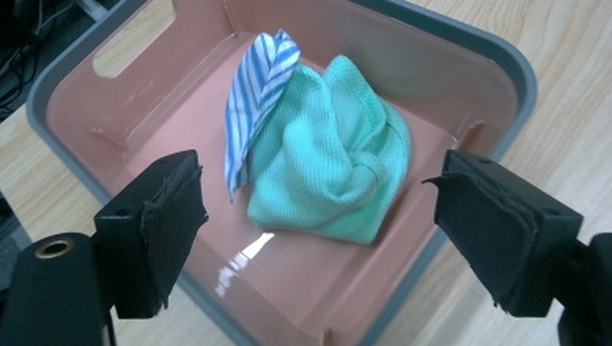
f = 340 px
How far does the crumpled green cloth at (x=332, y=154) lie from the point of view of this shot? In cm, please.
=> I'd estimate 22.2 cm.
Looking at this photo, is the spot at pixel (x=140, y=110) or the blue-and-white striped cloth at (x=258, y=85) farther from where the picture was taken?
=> I think the spot at pixel (x=140, y=110).
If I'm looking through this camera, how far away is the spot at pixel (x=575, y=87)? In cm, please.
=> Roughly 25.5 cm.
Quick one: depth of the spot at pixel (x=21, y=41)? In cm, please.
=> The camera is 131.2 cm from the spot at pixel (x=21, y=41).
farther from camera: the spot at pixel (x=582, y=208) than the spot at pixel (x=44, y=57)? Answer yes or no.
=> no
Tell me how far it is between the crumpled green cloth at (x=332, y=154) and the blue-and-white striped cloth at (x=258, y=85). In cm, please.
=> 7.1 cm or so.
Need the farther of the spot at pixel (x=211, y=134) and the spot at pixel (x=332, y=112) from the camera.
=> The spot at pixel (x=211, y=134) is farther.
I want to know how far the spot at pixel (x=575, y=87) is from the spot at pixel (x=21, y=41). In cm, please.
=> About 175.5 cm.
